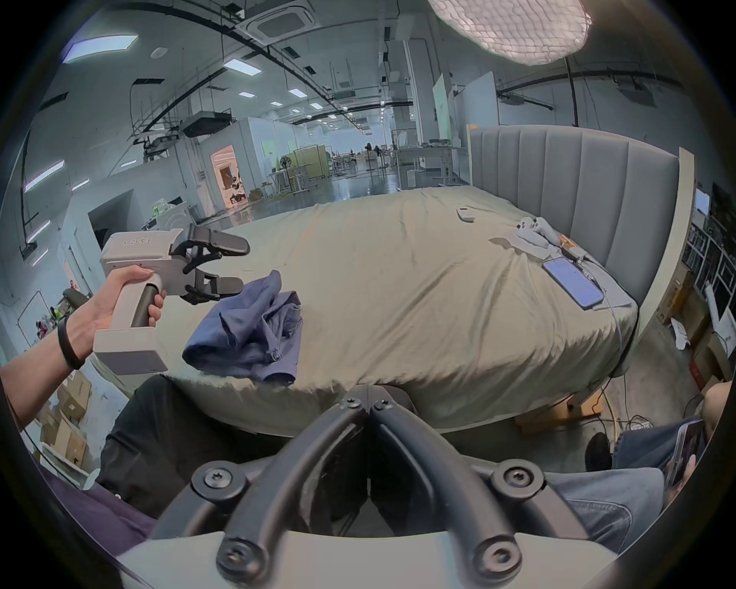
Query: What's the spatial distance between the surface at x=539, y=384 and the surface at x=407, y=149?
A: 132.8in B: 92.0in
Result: A
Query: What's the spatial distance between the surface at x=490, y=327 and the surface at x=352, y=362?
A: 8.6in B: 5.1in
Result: A
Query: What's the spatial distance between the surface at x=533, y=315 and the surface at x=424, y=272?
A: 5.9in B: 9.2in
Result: B
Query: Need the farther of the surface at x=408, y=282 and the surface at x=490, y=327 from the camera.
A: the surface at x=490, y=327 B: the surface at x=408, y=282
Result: B
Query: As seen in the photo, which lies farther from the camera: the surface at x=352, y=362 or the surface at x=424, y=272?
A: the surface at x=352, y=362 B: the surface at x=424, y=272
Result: B
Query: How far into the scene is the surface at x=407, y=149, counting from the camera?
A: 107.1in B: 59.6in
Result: A
